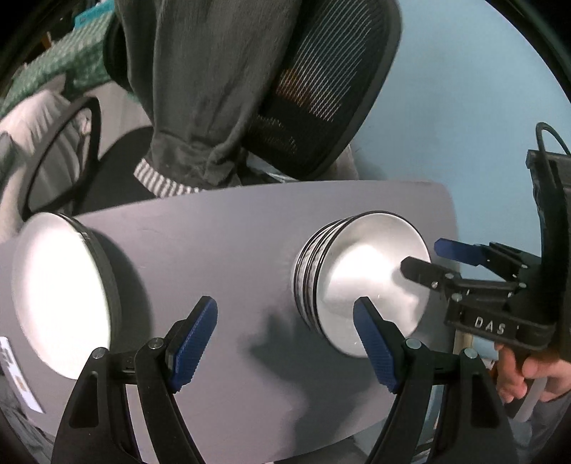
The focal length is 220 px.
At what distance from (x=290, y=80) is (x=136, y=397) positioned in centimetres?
42.9

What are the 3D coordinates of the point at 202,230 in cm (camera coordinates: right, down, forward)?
(-7.8, -1.1, 19.7)

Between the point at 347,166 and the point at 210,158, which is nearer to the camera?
the point at 210,158

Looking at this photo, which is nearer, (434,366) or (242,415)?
(434,366)

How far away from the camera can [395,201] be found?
0.858ft

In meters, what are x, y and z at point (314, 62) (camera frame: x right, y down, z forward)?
(0.035, -0.210, 0.192)

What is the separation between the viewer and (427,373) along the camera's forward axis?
0.05 meters

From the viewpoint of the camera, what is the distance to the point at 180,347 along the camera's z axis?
0.223ft

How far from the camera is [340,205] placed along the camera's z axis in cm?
23.8

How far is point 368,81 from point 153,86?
1.106 feet

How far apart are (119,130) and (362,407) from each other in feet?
4.13

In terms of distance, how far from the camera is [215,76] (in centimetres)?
23.2

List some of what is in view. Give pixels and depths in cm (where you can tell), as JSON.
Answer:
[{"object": "mesh-backed chair", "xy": [321, 89]}, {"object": "grey garment", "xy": [203, 89], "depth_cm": 25.6}]

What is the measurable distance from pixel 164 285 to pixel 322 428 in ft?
0.90

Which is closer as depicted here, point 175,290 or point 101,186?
point 175,290

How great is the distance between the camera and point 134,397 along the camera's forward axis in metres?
0.16

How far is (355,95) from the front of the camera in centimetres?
19.9

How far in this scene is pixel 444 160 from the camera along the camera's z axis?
328mm
